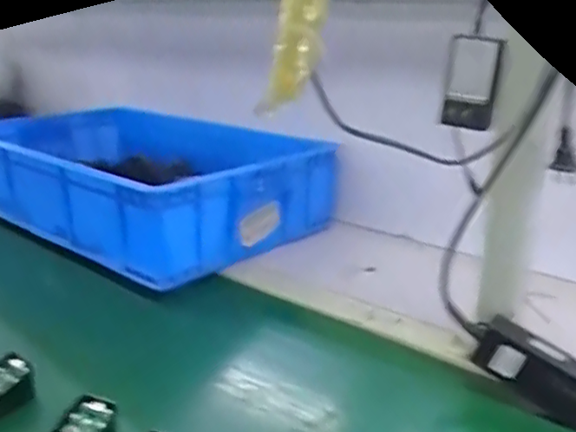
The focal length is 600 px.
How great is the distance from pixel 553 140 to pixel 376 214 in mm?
459

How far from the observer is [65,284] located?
0.928 metres

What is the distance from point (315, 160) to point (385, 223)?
15.7 centimetres

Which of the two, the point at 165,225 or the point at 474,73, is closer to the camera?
the point at 474,73

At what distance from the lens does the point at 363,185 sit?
3.227 feet

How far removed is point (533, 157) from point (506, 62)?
0.299 ft

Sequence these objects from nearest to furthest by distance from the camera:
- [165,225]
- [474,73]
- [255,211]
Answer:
[474,73], [165,225], [255,211]

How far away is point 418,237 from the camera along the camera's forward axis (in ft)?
3.222

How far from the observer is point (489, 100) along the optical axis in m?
0.568

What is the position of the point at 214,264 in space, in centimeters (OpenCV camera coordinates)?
(-10.4, 6.8, 85.6)

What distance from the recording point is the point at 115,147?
1.638 m

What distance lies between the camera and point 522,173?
55.0 centimetres

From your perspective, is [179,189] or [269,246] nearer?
[179,189]

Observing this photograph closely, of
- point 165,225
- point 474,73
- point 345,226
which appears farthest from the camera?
point 345,226

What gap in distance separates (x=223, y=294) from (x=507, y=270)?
0.461m

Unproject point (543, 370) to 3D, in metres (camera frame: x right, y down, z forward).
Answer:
(0.232, 0.141, 0.547)

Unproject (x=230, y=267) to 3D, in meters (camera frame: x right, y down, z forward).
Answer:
(-0.085, 0.076, 0.883)

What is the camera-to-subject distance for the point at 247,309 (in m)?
0.946

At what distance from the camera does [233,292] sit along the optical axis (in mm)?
920

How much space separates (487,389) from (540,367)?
12.5 cm

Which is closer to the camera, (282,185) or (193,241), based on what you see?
(193,241)

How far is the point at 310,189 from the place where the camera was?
0.960 m

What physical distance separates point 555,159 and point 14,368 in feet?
1.798
